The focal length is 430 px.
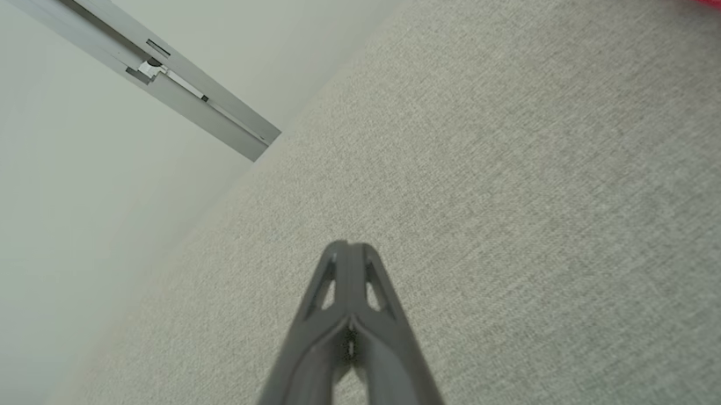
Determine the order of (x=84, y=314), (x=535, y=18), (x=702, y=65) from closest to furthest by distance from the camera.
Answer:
(x=702, y=65), (x=535, y=18), (x=84, y=314)

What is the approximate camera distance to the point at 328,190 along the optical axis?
0.277 meters

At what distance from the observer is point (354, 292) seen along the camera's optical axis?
8.5 centimetres

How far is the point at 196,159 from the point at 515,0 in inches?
24.45

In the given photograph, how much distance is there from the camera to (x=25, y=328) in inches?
34.13

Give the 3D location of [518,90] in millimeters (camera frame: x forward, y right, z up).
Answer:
(207, 73, 52)

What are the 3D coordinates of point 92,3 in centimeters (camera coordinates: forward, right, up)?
(57.8, -36.9, 27.6)

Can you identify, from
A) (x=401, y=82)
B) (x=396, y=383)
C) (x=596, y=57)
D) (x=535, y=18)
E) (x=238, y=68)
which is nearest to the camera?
(x=396, y=383)

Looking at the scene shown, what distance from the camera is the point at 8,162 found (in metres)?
0.672

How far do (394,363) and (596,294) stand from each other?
3.88 inches

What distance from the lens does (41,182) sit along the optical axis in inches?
27.65

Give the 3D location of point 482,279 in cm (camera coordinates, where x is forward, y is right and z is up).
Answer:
(16.9, 4.6, -3.0)

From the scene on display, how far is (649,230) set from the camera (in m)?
0.139

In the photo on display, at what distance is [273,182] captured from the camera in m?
0.352

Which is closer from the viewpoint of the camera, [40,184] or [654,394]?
[654,394]

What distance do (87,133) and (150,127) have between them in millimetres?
100

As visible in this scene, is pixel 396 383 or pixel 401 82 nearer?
pixel 396 383

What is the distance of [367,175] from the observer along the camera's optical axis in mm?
255

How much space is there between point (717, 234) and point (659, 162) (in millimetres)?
30

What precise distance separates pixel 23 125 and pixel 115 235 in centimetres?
24.4

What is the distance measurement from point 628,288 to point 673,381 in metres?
0.028

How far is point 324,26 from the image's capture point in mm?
663
